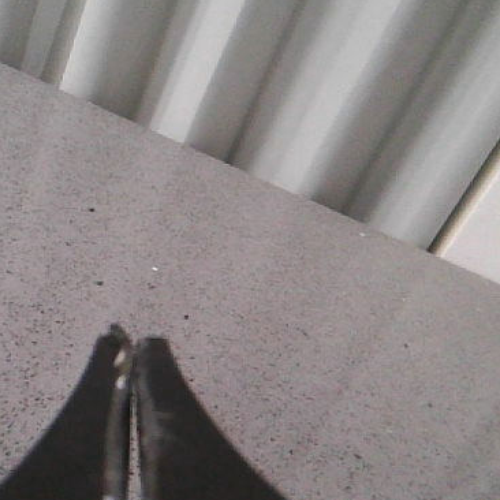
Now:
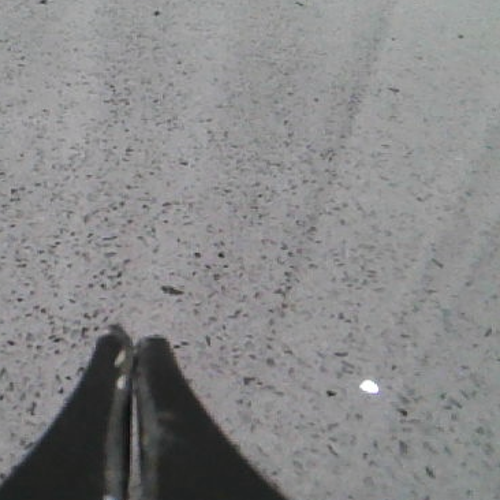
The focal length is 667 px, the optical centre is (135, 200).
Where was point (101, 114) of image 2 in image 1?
hidden
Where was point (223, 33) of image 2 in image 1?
[234, 352]
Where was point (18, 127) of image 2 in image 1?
hidden
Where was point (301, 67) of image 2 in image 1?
[288, 409]
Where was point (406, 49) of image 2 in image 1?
[380, 409]
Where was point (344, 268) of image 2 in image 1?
out of view
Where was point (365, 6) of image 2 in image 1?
[359, 347]
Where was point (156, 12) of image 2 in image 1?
[186, 315]
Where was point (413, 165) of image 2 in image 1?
out of view
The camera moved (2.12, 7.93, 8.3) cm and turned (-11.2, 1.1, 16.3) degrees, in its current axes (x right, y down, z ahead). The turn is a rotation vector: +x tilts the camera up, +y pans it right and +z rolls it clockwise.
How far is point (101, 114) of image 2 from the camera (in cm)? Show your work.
In image 1: hidden, so can't triangulate
Depth ≈ 26.6 cm
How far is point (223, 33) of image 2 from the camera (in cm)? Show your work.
In image 1: (234, 352)
Lens distortion: small
Corrected for the turn = (234, 352) rotated by (11.2, -1.1, -16.3) degrees = (239, 189)
Shift in y = 189 - 33 = 156 px
Pixels from centre = 189 - 200 = -11 px
Depth = (focal length · move down - pixels from centre · move ahead) / shift = (667 · 7.93 - (-11) · 8.3) / 156 = (5289.31 - (-91.3)) / 156 = 5380.61 / 156 = 34.5 cm
